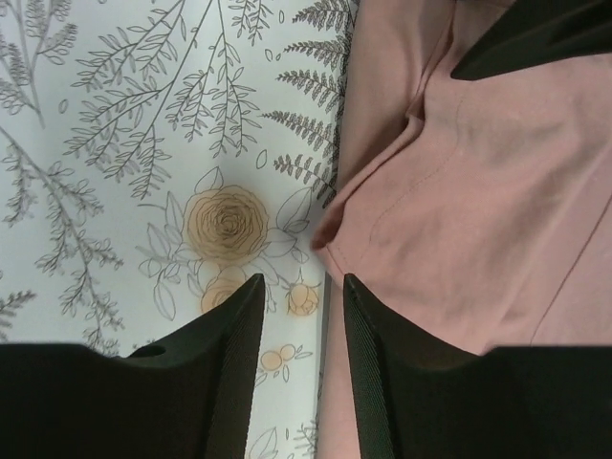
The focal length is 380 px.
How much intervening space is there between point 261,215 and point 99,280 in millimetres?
81

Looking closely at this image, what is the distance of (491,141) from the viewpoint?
18.3 cm

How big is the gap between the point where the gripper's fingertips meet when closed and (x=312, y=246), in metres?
0.04

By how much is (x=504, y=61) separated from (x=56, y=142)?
183mm

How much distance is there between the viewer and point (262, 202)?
0.18m

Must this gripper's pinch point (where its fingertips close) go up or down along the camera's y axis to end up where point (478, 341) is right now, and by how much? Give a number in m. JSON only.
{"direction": "down", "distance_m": 0.039}

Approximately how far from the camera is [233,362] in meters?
0.09

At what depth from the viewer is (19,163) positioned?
0.15m

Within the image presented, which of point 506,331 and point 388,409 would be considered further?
point 506,331

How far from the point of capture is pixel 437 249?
19.2 cm

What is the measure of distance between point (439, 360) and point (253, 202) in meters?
0.13

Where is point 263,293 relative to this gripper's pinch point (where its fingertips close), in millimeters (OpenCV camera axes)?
(-15, 3, -6)

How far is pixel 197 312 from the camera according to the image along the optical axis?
18.9cm

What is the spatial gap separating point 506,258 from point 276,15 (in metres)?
0.16

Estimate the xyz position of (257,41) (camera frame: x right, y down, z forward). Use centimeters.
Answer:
(-2.1, -8.4, 16.4)

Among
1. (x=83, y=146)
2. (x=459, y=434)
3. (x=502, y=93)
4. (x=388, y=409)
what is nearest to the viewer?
(x=459, y=434)

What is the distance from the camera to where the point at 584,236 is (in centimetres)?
24.1

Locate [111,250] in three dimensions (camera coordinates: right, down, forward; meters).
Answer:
(-0.089, 0.007, 0.171)

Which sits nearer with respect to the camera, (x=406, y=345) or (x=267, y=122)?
(x=406, y=345)

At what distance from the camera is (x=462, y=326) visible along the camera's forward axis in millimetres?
195

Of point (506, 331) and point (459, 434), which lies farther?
point (506, 331)

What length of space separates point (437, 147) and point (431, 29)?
0.05m

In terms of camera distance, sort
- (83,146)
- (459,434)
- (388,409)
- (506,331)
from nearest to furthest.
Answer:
(459,434)
(388,409)
(83,146)
(506,331)

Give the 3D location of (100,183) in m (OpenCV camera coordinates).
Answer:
(-0.090, -0.022, 0.163)

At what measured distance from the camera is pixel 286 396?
0.707ft

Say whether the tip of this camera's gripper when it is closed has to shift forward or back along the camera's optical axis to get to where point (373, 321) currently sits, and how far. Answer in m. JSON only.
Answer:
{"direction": "back", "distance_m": 0.054}

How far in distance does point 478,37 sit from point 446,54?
1.7cm
